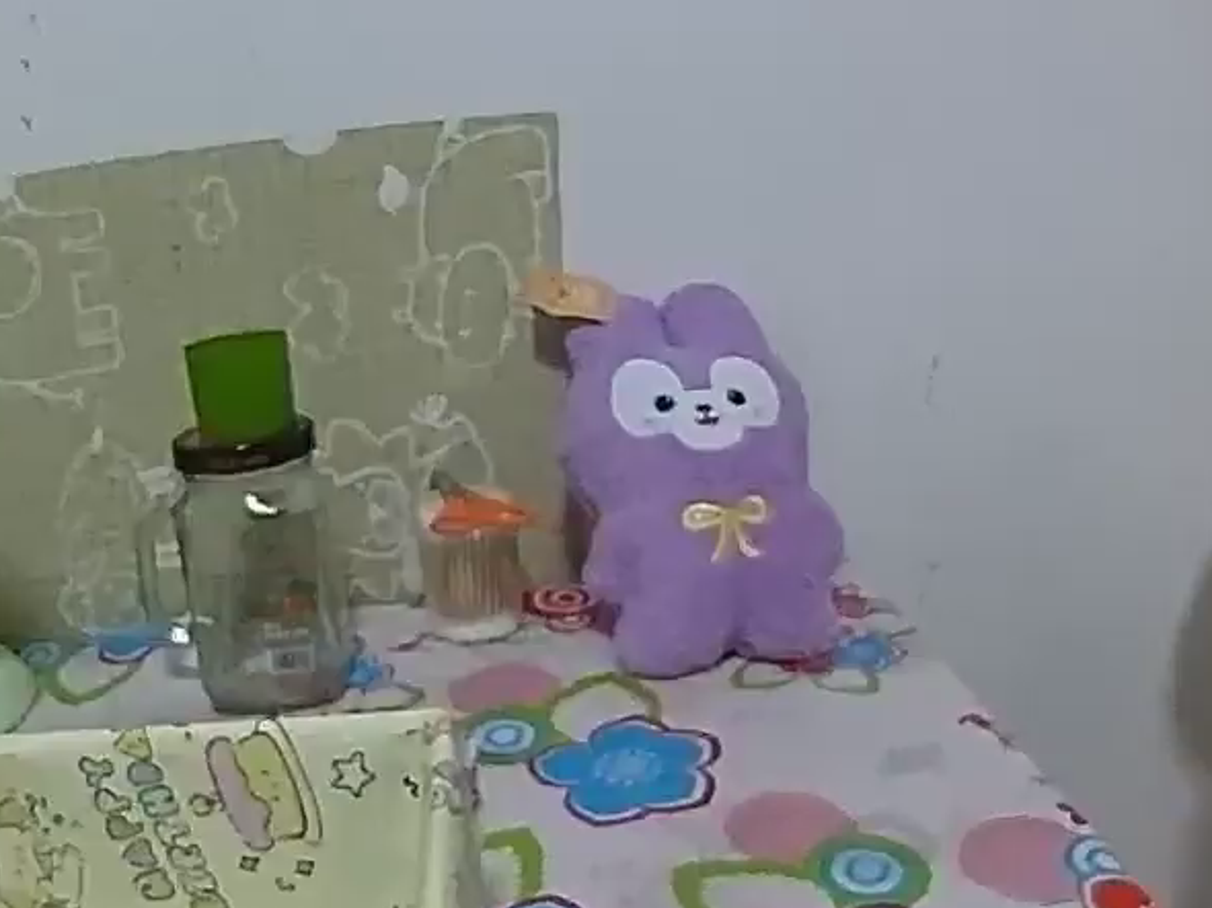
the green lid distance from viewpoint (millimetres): 594
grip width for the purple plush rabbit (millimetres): 120
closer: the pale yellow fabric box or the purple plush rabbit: pale yellow fabric box
